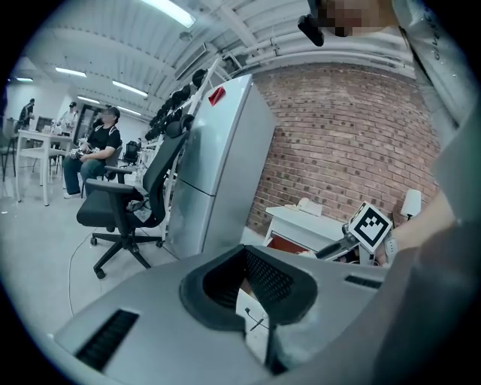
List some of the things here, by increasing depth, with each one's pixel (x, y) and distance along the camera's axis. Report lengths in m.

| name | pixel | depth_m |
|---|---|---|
| white table | [313, 233] | 0.360 |
| white cloth | [142, 210] | 0.533 |
| silver refrigerator | [227, 146] | 0.621 |
| red packet | [216, 95] | 0.669 |

